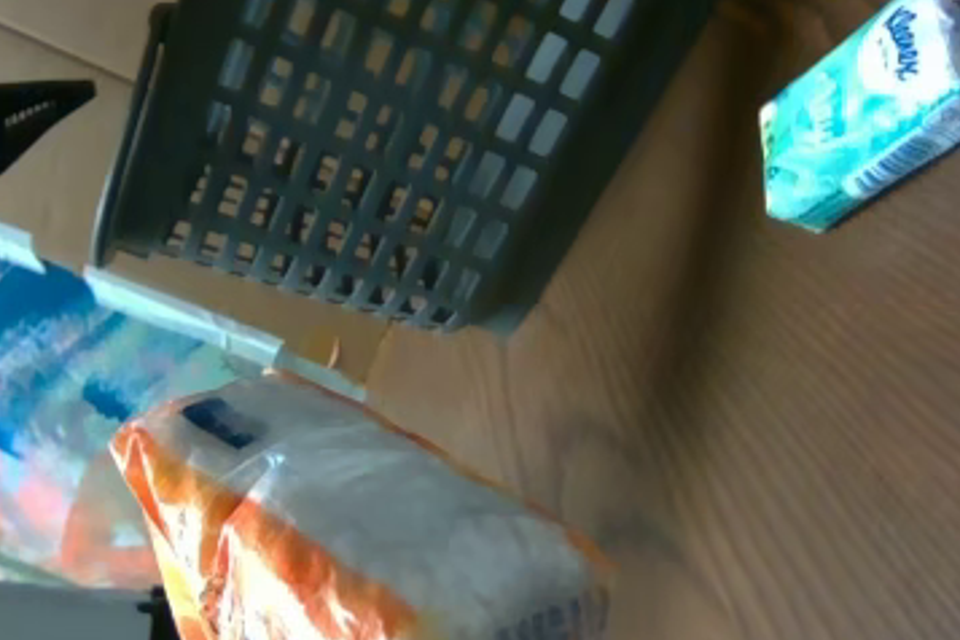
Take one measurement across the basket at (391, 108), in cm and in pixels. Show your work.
Physical size ≈ 29.8 cm
Opposite edges: (125, 145), (630, 145)
Size in pixels = 630 − 125 = 505 px
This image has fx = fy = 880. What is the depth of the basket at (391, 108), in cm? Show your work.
Distance from the camera = focal length × physical size ÷ size in pixels = 880 × 29.8 ÷ 505 = 51.9 cm
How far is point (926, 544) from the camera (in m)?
0.238
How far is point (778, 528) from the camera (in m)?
0.294
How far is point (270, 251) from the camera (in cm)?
55.0
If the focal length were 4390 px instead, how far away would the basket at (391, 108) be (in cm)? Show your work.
Distance from the camera = focal length × physical size ÷ size in pixels = 4390 × 29.8 ÷ 505 = 259.1 cm
